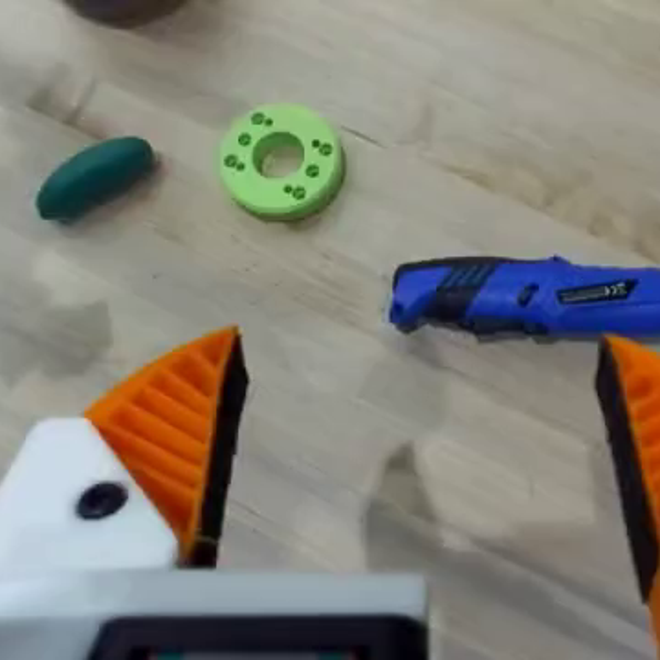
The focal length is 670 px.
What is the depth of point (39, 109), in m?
0.526
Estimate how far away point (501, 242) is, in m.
0.479
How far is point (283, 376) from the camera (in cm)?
46.1
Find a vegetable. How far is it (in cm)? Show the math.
Pixel: (96, 178)
Edges: (35, 208), (151, 145)
Apparent size = sqrt((151 - 35)**2 + (208 - 145)**2) = 132 px
Actual size ~ 9.2 cm
Distance = focal length * actual size / apparent size = 670 * 9.2 / 132 = 46.7 cm
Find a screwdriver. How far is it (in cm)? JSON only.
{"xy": [556, 299], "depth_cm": 42.2}
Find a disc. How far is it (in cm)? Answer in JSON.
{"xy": [285, 164], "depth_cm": 49.9}
